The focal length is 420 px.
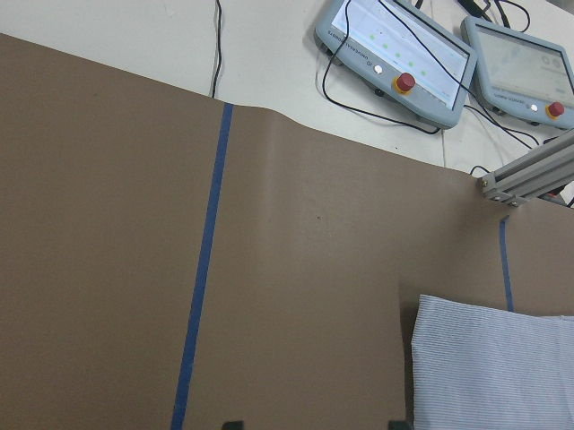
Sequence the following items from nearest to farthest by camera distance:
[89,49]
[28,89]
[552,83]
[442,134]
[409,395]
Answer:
[28,89] < [409,395] < [89,49] < [442,134] < [552,83]

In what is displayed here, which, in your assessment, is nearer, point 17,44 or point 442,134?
point 17,44

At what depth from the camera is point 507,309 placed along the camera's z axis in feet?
1.75

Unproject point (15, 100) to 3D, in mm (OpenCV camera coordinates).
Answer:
(-253, -109, 387)

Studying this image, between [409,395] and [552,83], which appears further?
[552,83]

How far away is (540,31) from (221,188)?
0.98 meters

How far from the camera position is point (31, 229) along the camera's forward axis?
1.168 feet

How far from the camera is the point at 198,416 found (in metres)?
0.36

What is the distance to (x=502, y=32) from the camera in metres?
0.89

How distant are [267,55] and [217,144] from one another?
279 millimetres

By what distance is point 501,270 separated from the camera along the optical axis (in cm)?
55.1

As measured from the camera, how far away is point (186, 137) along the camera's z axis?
1.448ft

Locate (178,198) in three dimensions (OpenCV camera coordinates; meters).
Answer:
(-0.109, -0.019, 0.415)

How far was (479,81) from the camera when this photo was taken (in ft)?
2.65

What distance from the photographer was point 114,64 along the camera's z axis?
55.5cm

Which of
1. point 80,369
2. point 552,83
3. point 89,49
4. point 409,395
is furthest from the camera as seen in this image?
point 552,83

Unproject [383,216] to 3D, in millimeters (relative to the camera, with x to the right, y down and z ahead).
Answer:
(116, -1, 506)

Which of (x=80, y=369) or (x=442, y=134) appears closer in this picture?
(x=80, y=369)

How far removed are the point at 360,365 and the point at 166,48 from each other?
494 millimetres

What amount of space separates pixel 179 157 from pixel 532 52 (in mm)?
859

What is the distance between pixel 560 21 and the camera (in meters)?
1.07

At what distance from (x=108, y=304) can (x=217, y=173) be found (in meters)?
0.17

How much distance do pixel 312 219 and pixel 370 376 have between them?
0.575ft
